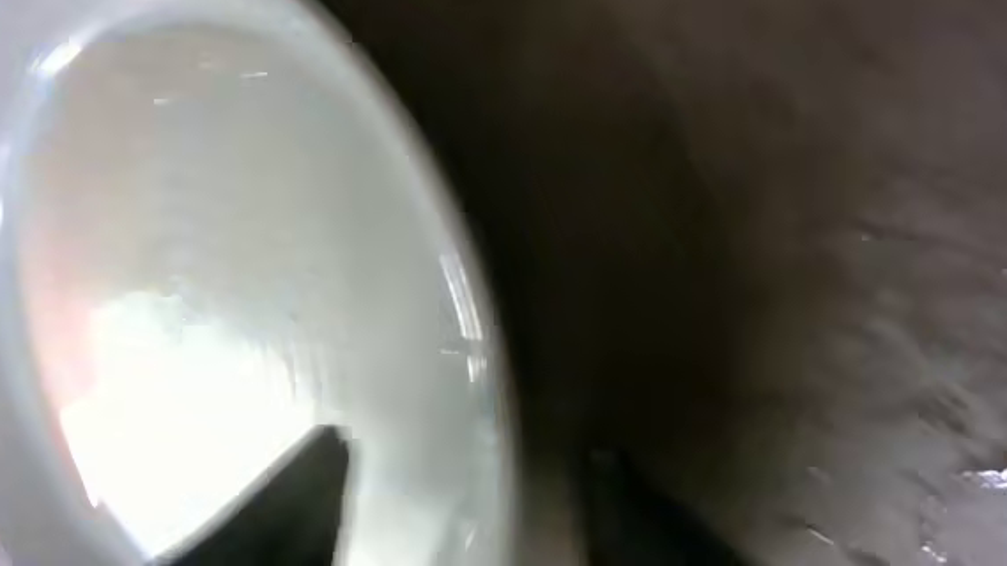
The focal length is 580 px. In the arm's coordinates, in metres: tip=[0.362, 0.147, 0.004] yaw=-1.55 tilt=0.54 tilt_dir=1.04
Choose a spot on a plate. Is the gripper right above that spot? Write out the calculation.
Plate: pixel (202, 230)
Going straight down, the gripper lands at: (484, 430)
Offset right in the picture ≈ -0.069 m
Offset up in the picture ≈ 0.032 m
Picture right, in the arm's axes = (cos(yaw), sin(yaw)) = (cos(-1.55), sin(-1.55)) = (0.021, -1.000)
Picture up, in the arm's axes = (-sin(yaw), cos(yaw)) = (1.000, 0.021)
Move = offset right * picture right + offset up * picture up = -0.069 * (0.021, -1.000) + 0.032 * (1.000, 0.021) = (0.031, 0.070) m
Goal = tip + move = (0.362, 0.147) + (0.031, 0.070) = (0.393, 0.217) m
Distance to move = sqrt(0.031^2 + 0.070^2) = 0.077 m
Lined up (within 0.02 m)? 0.077 >= 0.02, so no
